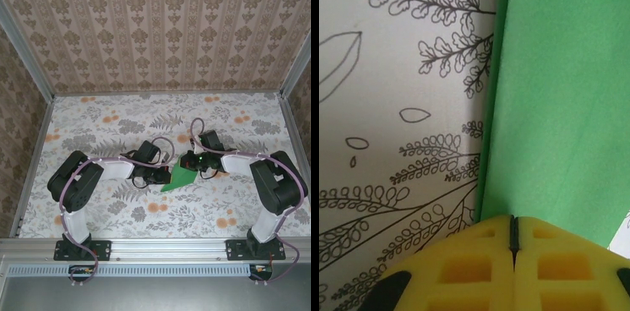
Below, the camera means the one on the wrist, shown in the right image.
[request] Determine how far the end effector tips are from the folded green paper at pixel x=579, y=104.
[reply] Around 4 centimetres to the folded green paper at pixel x=579, y=104.
